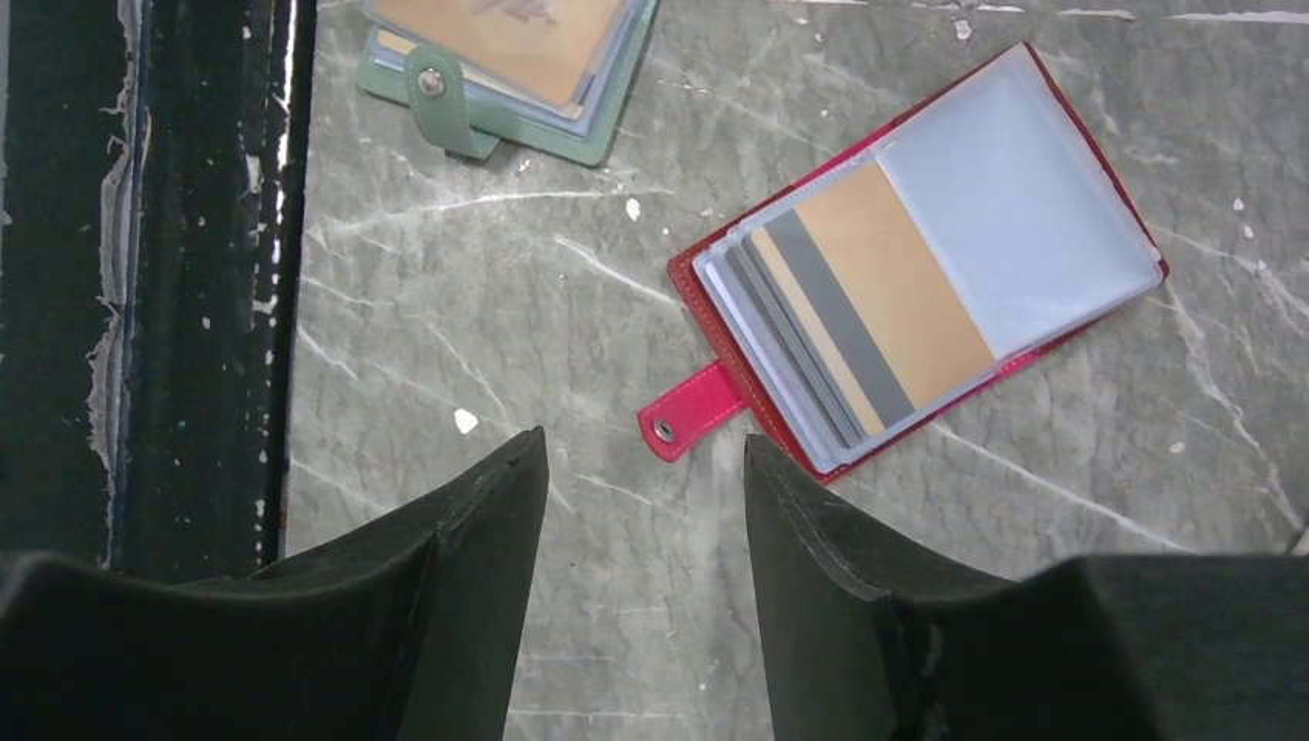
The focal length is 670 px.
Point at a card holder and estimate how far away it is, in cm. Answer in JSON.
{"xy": [1042, 255], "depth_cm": 23.7}
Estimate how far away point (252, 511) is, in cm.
27.2
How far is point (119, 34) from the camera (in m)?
0.266
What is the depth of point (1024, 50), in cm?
23.3
